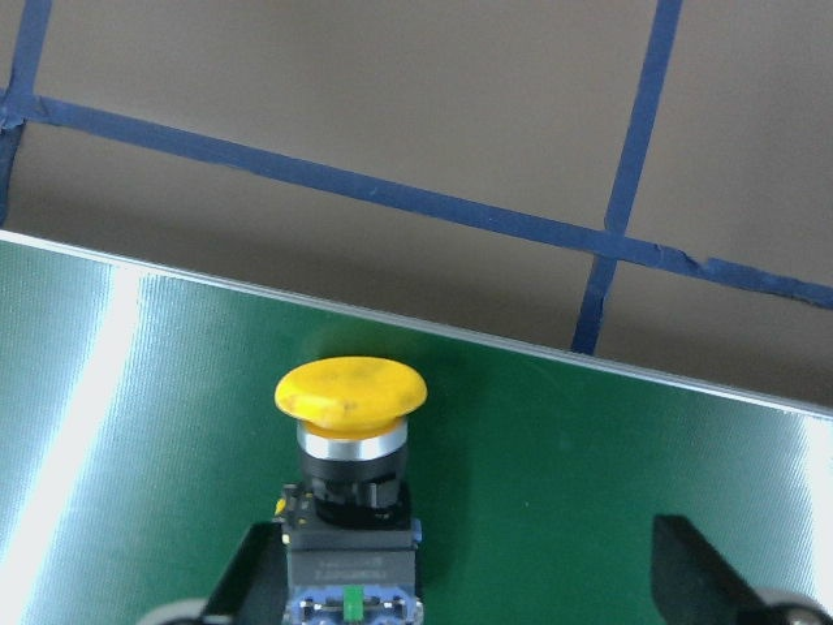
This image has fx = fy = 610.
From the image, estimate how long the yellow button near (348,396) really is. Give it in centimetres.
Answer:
4.2
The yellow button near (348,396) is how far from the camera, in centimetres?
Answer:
16.4
